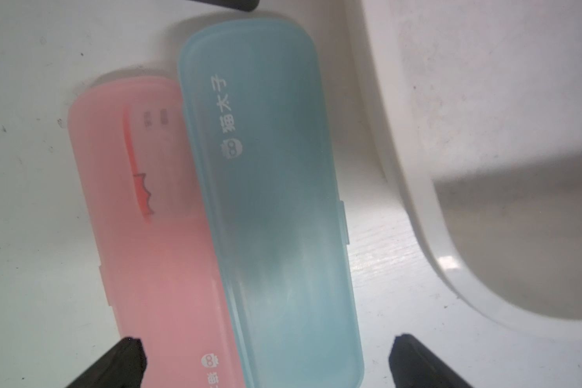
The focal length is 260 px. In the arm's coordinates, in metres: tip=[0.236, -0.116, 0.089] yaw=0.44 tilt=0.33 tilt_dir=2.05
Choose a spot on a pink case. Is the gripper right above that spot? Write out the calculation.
Pink case: at (127, 131)
Where the gripper would land: (271, 284)
Gap right in the picture: about -0.081 m
Gap up in the picture: about 0.078 m
Picture right, in the arm's axes = (cos(yaw), sin(yaw)) = (cos(0.44), sin(0.44)) = (0.905, 0.426)
Picture up, in the arm's axes = (-sin(yaw), cos(yaw)) = (-0.426, 0.905)
Move = gap right * picture right + gap up * picture up = -0.081 * (0.905, 0.426) + 0.078 * (-0.426, 0.905) = (-0.107, 0.036) m
New position = tip + move = (0.236, -0.116) + (-0.107, 0.036) = (0.129, -0.080) m
Length of the move = sqrt((-0.107)^2 + 0.036^2) = 0.113 m
Lined up (within 0.02 m)? 0.113 >= 0.02, so no
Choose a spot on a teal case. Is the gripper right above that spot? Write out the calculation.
Teal case: at (255, 118)
Where the gripper would land: (271, 284)
Gap right in the picture: about -0.008 m
Gap up in the picture: about 0.082 m
Picture right, in the arm's axes = (cos(yaw), sin(yaw)) = (cos(0.44), sin(0.44)) = (0.905, 0.426)
Picture up, in the arm's axes = (-sin(yaw), cos(yaw)) = (-0.426, 0.905)
Move = gap right * picture right + gap up * picture up = -0.008 * (0.905, 0.426) + 0.082 * (-0.426, 0.905) = (-0.042, 0.071) m
New position = tip + move = (0.236, -0.116) + (-0.042, 0.071) = (0.194, -0.045) m
Length of the move = sqrt((-0.042)^2 + 0.071^2) = 0.082 m
Lined up (within 0.02 m)? 0.082 >= 0.02, so no
